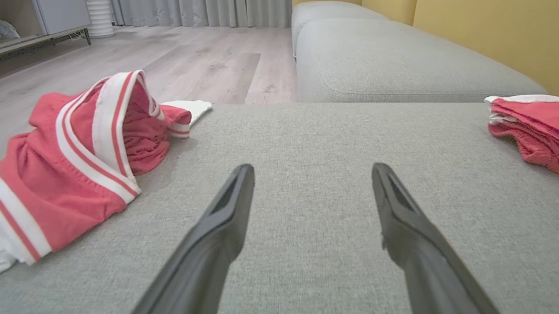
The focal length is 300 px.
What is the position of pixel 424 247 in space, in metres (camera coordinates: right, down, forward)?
(0.035, 0.022, 0.068)

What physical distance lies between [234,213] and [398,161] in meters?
0.233

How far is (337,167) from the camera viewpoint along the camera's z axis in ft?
0.904

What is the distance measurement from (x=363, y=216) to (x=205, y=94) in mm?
1482

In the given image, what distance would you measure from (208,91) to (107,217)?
145.2 centimetres

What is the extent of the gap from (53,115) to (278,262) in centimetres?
22.4

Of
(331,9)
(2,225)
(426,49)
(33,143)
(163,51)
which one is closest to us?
(2,225)

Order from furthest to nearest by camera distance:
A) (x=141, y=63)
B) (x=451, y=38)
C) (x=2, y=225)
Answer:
(x=141, y=63) → (x=451, y=38) → (x=2, y=225)

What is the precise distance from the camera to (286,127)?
0.358 meters

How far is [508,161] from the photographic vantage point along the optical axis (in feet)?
0.876

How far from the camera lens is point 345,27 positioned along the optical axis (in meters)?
1.137

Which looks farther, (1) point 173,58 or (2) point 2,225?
(1) point 173,58

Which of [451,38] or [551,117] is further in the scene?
[451,38]

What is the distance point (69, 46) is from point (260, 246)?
317.1 cm

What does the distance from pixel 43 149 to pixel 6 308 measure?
0.113 metres

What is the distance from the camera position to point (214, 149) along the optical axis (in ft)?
1.057

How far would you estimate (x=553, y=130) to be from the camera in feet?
0.782

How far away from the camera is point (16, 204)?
0.208 metres

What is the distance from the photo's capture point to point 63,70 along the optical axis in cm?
200.6

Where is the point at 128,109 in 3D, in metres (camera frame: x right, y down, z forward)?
(-0.138, -0.044, 0.287)

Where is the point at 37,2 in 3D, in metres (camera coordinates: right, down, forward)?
(-1.608, -1.031, 2.050)

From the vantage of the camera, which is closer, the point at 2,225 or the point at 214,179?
the point at 2,225

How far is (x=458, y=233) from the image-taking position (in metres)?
0.201
